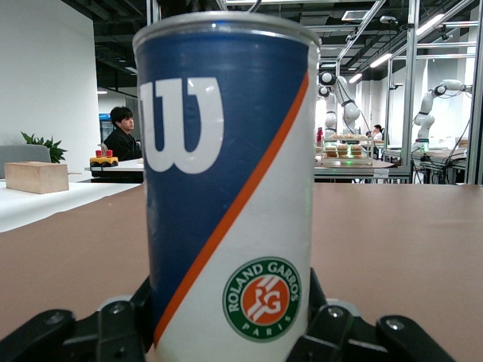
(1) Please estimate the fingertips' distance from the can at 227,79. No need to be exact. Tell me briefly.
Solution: The distance from the fingertips to the can at 227,79 is 12 cm.
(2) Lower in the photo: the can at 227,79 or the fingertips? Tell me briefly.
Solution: In the photo, the fingertips appear lower than the can at 227,79.
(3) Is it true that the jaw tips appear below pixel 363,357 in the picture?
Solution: No.
